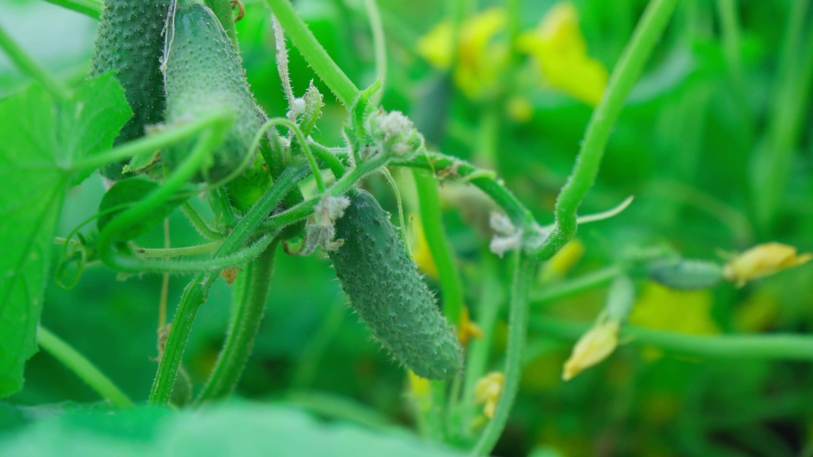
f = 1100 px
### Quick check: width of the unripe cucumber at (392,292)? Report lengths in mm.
My estimate is 26 millimetres.

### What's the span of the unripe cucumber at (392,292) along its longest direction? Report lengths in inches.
Looks like 2.8 inches.

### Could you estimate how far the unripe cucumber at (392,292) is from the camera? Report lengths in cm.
40.1 centimetres from the camera.

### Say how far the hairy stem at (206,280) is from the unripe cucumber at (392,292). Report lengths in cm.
My estimate is 6.7 centimetres.

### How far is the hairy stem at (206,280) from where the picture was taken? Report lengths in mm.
I'd estimate 392 millimetres.

